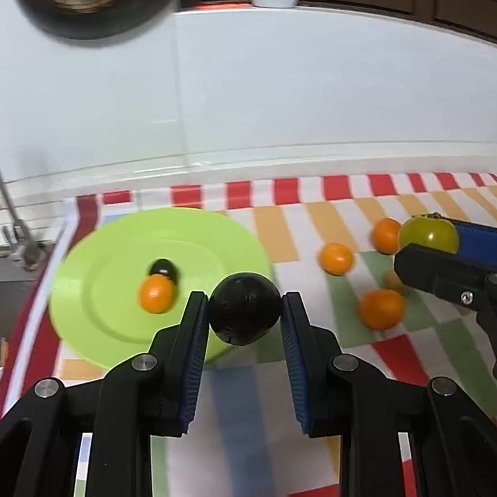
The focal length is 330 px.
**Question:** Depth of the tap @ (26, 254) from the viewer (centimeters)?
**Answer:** That's 34.0 centimeters.

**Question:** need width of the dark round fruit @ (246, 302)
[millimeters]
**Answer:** roughly 28 millimeters

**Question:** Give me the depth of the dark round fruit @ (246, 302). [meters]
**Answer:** The dark round fruit @ (246, 302) sits about 0.112 meters away.

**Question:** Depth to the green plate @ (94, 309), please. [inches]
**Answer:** 11.2 inches, roughly.

